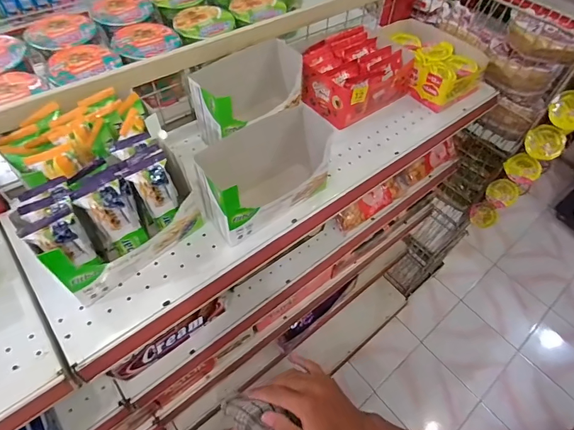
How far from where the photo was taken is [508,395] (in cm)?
139.7

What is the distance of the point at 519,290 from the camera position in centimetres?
167.0

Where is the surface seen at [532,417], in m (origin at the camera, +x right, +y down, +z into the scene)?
(0.935, 0.771, 1.352)

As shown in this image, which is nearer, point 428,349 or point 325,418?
point 325,418

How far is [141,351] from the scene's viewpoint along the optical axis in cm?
60.4

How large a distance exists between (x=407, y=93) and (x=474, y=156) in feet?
1.228

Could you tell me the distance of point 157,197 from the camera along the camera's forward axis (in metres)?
0.453

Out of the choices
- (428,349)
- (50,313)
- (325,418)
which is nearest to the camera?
(325,418)

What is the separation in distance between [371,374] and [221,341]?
962 mm

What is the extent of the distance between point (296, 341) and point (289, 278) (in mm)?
401

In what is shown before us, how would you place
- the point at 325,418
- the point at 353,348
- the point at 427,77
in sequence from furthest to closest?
the point at 353,348 → the point at 427,77 → the point at 325,418

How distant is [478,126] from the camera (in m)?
0.905

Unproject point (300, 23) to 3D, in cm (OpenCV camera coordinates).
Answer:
(2.7, -36.5, 70.0)

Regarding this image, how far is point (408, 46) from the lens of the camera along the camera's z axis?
0.773 m

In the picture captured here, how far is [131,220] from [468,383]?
58.37 inches

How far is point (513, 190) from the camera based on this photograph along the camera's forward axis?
907mm

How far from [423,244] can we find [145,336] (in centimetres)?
140.4

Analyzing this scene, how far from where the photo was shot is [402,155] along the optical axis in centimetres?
64.9

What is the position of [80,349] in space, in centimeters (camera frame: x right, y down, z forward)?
(-24.0, 15.7, 44.4)

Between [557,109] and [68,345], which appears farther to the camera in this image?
[557,109]

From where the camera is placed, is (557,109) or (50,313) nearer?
(50,313)

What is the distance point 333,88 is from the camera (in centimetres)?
63.4

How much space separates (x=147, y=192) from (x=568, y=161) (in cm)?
250.6
